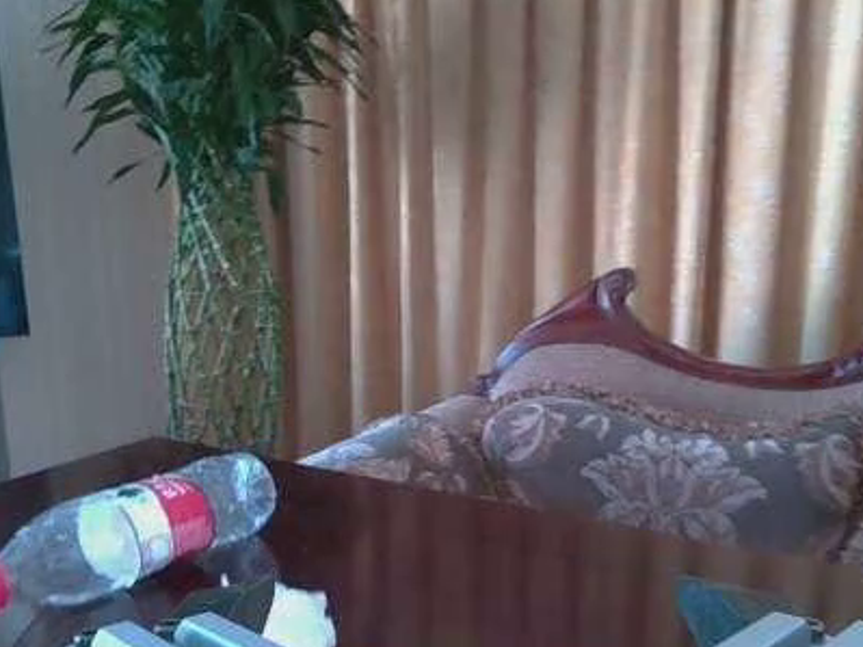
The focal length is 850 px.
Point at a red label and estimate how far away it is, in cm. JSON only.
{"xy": [182, 500], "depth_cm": 53.6}
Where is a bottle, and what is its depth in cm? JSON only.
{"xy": [87, 548], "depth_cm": 49.1}
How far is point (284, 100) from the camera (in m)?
2.086
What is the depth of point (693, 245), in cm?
223.1
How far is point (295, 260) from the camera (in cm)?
286.7
